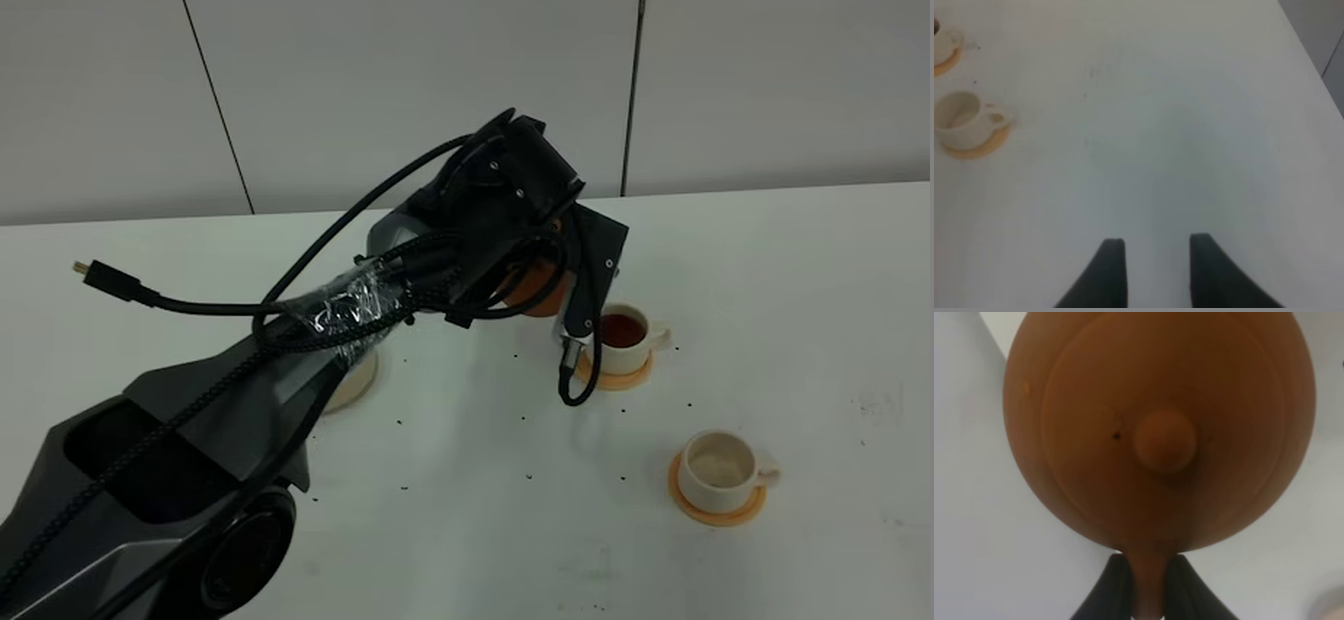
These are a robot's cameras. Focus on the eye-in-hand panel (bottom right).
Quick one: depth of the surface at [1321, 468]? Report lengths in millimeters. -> 194 millimeters
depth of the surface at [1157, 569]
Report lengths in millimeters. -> 97 millimeters
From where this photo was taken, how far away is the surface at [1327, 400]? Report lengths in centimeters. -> 16.4 centimeters
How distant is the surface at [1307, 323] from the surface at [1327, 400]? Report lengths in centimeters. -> 4.2 centimeters
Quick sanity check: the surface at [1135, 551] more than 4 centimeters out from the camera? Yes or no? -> yes
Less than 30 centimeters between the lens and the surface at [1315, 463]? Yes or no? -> yes
